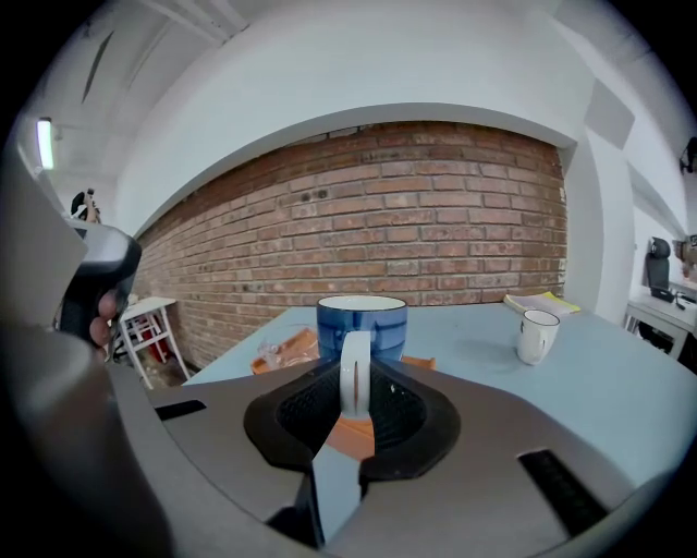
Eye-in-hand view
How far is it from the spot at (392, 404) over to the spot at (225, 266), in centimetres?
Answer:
roughly 96.7 cm
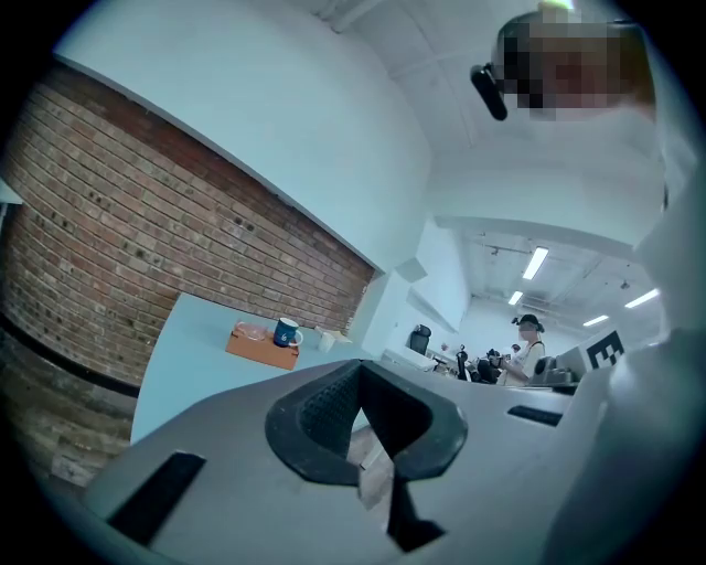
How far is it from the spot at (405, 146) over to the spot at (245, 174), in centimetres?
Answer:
roughly 138.8 cm
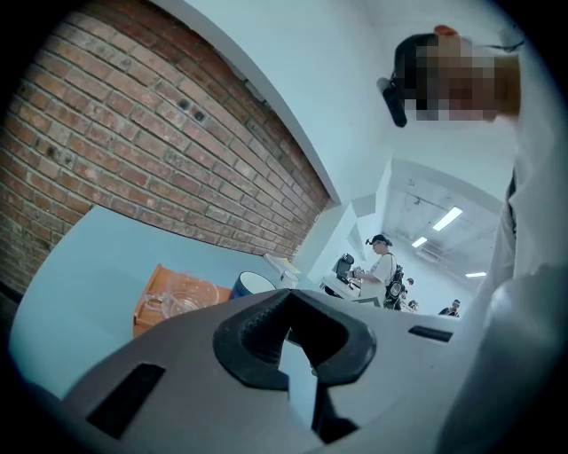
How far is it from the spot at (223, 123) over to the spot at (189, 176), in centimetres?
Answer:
roughly 23.6 cm
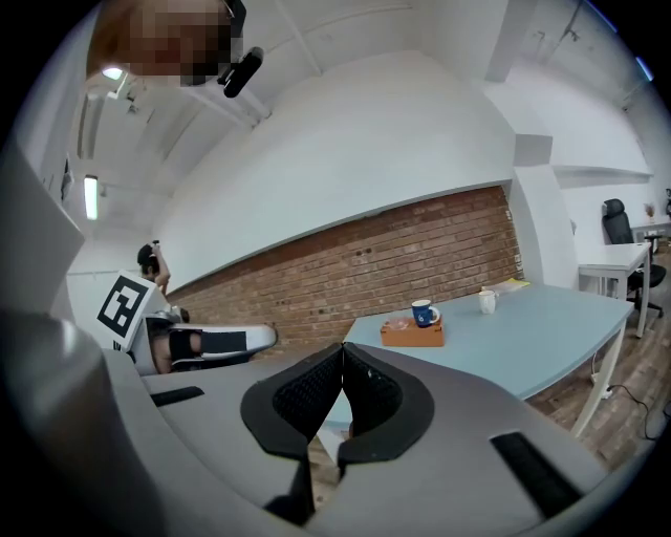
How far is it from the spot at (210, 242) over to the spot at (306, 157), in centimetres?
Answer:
roughly 133.4 cm
